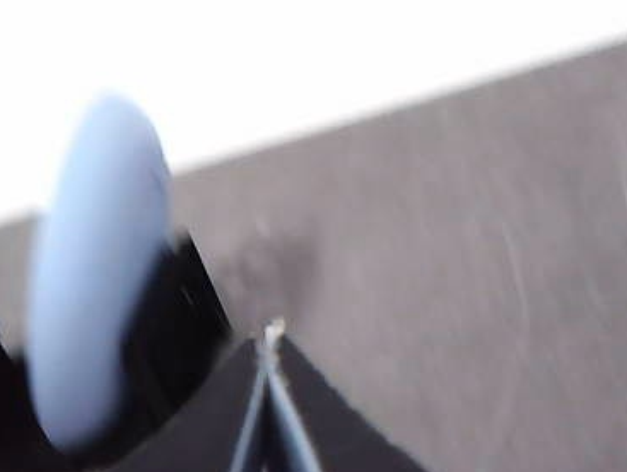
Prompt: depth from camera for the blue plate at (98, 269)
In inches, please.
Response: 14.4 inches.

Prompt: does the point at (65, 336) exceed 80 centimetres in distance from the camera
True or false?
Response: False.

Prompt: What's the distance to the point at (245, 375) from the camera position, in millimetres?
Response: 114 millimetres.

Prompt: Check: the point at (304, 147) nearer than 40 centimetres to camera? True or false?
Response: False.

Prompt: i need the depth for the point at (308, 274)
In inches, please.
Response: 21.8 inches.

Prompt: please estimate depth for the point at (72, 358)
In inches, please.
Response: 14.3 inches.

